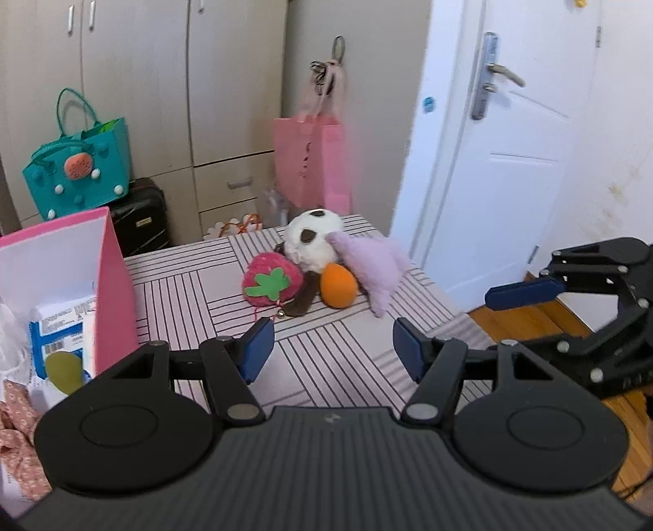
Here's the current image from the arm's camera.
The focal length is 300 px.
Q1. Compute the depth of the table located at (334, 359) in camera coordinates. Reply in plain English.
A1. 276 mm from the camera.

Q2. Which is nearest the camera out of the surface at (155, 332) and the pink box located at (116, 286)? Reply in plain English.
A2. Closer: the pink box located at (116, 286)

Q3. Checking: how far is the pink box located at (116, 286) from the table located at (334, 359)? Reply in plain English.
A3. My estimate is 213 mm.

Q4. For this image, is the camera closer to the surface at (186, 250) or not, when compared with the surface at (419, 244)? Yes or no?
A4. yes

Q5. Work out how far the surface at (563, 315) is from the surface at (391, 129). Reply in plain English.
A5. roughly 1268 mm

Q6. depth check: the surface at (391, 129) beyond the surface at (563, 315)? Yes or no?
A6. no

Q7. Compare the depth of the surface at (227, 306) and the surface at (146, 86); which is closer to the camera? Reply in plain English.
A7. The surface at (227, 306) sits closer.

